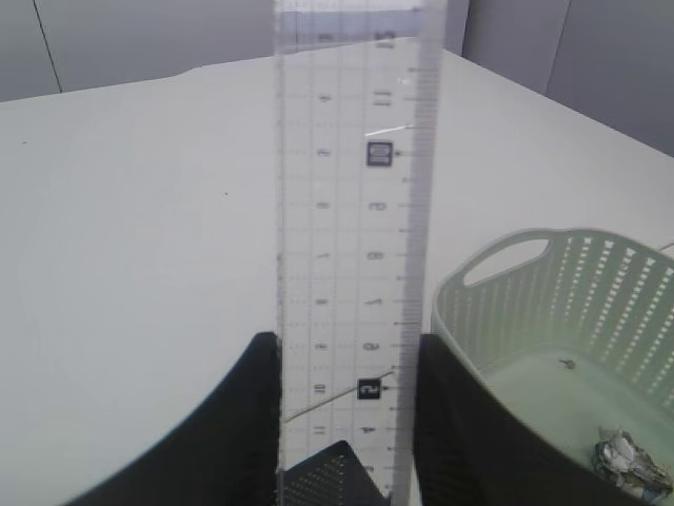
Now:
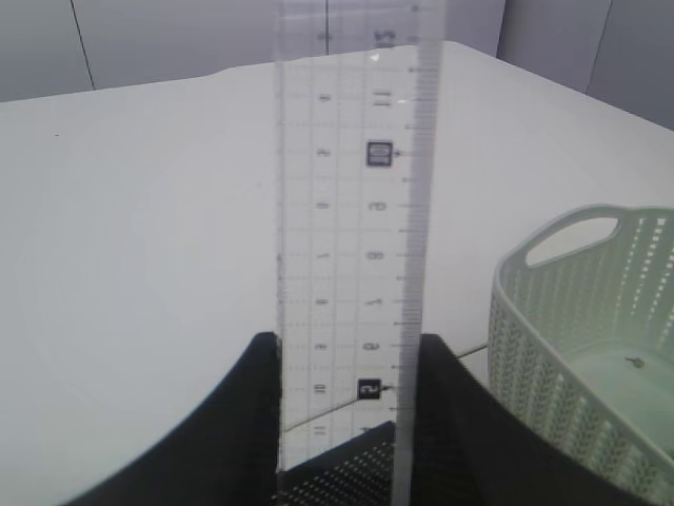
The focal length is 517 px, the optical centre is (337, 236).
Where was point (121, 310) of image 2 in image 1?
[95, 323]
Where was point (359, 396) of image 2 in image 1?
moved
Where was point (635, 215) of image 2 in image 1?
[564, 236]
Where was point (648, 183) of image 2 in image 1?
[593, 187]
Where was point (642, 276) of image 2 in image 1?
[573, 288]
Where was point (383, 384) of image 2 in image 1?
moved
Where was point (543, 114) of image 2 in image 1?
[502, 115]
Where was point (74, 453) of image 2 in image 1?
[54, 463]
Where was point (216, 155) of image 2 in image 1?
[185, 161]
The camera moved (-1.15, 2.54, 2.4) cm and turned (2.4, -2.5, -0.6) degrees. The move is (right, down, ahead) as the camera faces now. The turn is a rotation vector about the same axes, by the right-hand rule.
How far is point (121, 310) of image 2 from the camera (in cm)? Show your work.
In image 1: (95, 323)
Lens distortion: small
Without the rotation = (95, 323) rotated by (-2.4, 2.5, 0.6) degrees = (119, 341)
Disparity in y = 341 − 310 = 31 px
Pixels from centre = 341 − 236 = 105 px
Depth = (focal length × move down − pixels from centre × move ahead) ÷ disparity = (517 × 2.54 − 105 × 2.4) ÷ 31 = (1313.18 − 252) ÷ 31 = 1061.18 ÷ 31 = 34.2 cm
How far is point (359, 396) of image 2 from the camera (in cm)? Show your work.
In image 1: it moved, so can't triangulate
Depth ≈ 11.0 cm
